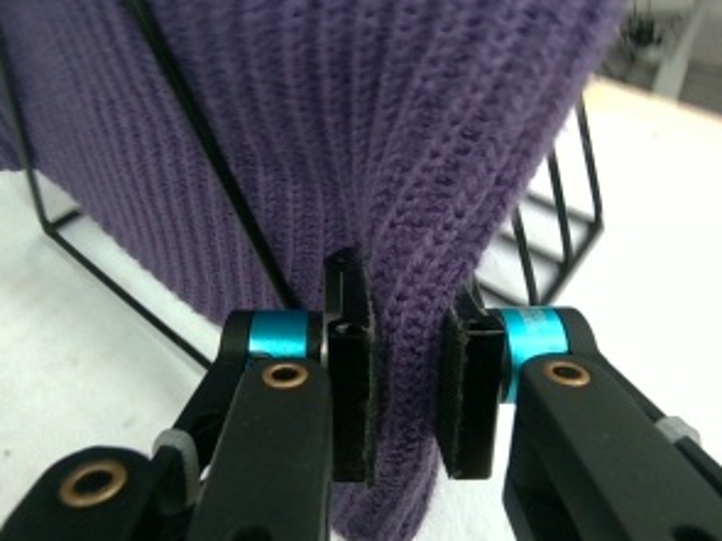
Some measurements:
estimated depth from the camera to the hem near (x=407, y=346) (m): 0.086
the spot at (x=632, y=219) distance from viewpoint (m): 0.248
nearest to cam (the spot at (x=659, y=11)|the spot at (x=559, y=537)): spot at (x=559, y=537)
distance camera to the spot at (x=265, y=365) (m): 0.071
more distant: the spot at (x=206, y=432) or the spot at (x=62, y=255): spot at (x=62, y=255)
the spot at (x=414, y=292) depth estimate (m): 0.083
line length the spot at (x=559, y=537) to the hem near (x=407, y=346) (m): 0.033
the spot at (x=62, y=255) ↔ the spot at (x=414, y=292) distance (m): 0.196
